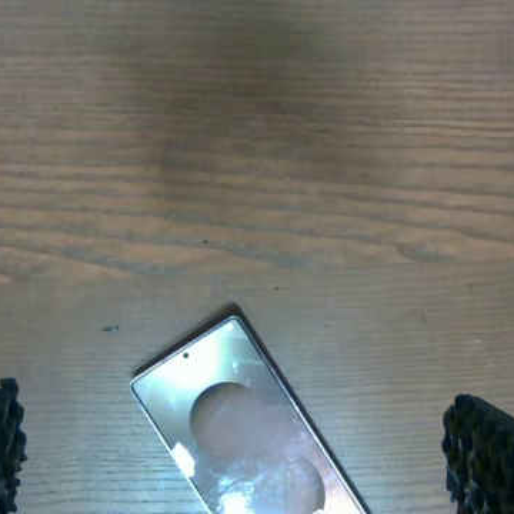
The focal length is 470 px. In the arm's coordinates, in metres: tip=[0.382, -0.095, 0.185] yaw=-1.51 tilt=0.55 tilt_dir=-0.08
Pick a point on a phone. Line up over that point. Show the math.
Phone: at (213, 394)
Spot straight below the gripper: (219, 341)
Offset right in the picture ≈ -0.003 m
Offset up in the picture ≈ -0.031 m
Picture right, in the arm's axes = (cos(yaw), sin(yaw)) = (cos(-1.51), sin(-1.51)) = (0.061, -0.998)
Picture up, in the arm's axes = (-sin(yaw), cos(yaw)) = (0.998, 0.061)
Move = offset right × picture right + offset up × picture up = -0.003 × (0.061, -0.998) + (-0.031) × (0.998, 0.061) = (-0.031, 0.001) m
Target = tip + move = (0.382, -0.095) + (-0.031, 0.001) = (0.351, -0.094) m
Distance to move = √((-0.031)² + 0.001²) = 0.031 m
Already lined up (within 0.02 m)? 0.031 ≥ 0.02, so no
